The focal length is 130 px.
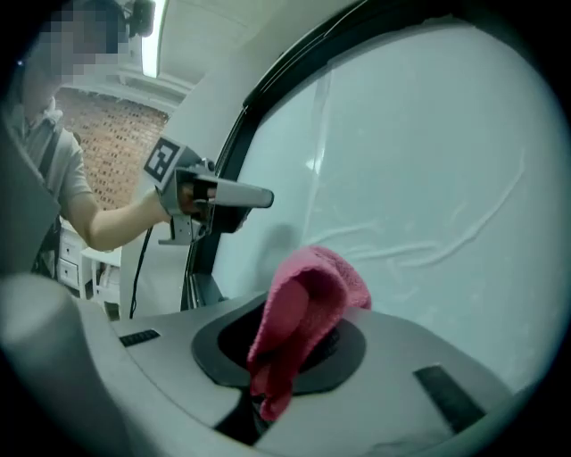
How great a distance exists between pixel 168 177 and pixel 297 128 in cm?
27.5

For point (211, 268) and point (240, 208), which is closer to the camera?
point (240, 208)

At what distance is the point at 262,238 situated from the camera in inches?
10.26

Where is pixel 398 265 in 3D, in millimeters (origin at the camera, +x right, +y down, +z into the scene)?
(95, 32, 91)

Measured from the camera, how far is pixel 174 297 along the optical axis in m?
0.45

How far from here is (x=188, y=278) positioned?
40.2 cm

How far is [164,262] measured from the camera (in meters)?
0.43

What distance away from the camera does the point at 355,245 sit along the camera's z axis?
125 millimetres

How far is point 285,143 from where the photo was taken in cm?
29.1

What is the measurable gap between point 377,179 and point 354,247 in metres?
0.07

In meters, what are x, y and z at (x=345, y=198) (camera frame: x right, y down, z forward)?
(0.071, -0.034, 0.146)

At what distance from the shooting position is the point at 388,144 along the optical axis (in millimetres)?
113

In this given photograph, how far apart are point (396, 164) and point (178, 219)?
27.2 centimetres

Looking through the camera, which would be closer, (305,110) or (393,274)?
(393,274)

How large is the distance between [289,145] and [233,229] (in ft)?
0.72

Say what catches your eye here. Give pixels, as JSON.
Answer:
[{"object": "folded pink cloth", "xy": [315, 285]}]

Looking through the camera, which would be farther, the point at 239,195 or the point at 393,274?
the point at 239,195

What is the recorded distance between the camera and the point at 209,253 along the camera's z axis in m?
0.47
